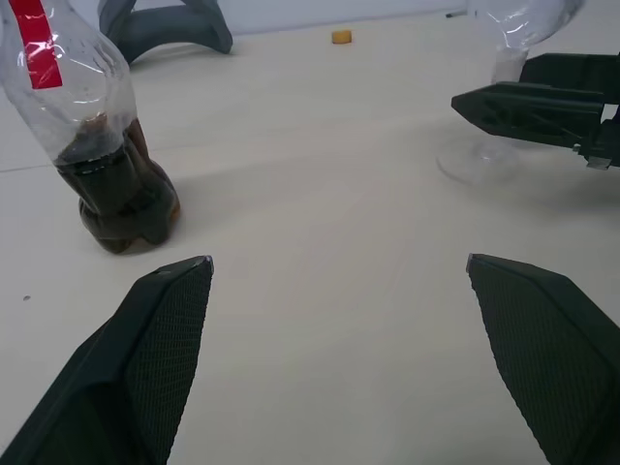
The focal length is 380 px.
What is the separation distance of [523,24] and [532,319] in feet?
0.65

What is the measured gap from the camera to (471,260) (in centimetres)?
10.3

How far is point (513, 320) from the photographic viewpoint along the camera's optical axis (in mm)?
81

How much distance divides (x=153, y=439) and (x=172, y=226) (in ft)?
0.65

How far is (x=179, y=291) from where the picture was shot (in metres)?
0.08

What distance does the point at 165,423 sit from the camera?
0.07 m

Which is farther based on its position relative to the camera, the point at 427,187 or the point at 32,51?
the point at 427,187

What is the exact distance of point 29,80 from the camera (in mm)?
165

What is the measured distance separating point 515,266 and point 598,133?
0.539 feet

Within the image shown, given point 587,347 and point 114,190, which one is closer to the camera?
point 587,347

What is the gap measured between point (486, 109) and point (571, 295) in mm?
188

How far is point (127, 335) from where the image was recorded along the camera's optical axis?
62 mm

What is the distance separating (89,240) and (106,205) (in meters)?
0.06

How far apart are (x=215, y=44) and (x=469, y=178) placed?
423 millimetres

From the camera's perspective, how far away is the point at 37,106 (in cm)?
17.0

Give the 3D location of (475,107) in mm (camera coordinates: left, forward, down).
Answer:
(-102, 231, -78)

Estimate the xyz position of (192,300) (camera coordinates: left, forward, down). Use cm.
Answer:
(2.7, 8.8, 1.5)

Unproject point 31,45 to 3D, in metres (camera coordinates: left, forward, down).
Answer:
(0.120, 0.163, -0.082)

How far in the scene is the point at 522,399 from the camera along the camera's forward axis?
7.7 centimetres

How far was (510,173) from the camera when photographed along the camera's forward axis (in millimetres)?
271

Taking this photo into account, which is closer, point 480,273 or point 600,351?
point 600,351

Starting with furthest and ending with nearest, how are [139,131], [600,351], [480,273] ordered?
[139,131], [480,273], [600,351]

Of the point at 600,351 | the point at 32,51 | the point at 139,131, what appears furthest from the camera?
the point at 139,131
